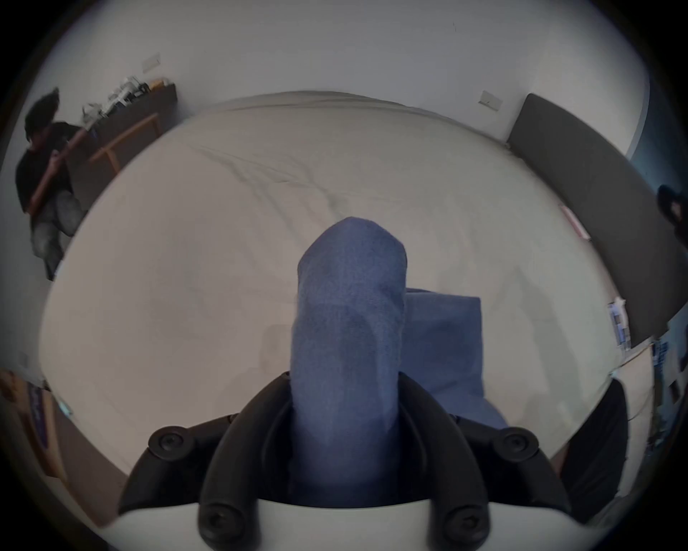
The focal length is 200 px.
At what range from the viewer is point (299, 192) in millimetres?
307

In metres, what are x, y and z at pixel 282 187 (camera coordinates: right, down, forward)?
(-0.104, -0.148, 0.310)

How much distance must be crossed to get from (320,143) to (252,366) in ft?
1.57

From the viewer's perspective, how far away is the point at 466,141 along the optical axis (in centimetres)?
66.4

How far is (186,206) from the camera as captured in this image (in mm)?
274

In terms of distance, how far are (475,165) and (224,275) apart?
0.72 meters

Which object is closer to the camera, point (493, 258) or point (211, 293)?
point (211, 293)

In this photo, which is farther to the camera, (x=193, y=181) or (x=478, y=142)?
(x=478, y=142)

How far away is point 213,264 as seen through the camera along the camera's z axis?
221 mm

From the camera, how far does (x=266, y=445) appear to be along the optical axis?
0.04m

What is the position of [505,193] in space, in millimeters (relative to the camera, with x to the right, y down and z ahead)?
(470, -242, 438)

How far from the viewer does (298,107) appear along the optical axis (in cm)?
62.7

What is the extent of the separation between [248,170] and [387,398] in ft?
1.39

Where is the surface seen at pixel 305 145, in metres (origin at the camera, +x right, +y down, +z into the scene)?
(-0.091, -0.311, 0.412)

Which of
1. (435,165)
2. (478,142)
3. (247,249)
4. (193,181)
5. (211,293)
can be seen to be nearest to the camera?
(211,293)

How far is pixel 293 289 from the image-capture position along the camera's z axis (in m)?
0.22

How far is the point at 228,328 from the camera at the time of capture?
7.29 inches

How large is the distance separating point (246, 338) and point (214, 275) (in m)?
0.09

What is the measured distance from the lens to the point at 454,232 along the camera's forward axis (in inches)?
11.72

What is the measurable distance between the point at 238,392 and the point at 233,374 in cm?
1.9

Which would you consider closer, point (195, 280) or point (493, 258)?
point (195, 280)

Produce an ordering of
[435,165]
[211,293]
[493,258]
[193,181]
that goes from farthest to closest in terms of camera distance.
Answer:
[435,165] → [193,181] → [493,258] → [211,293]

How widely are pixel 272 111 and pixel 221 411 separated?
0.90 meters
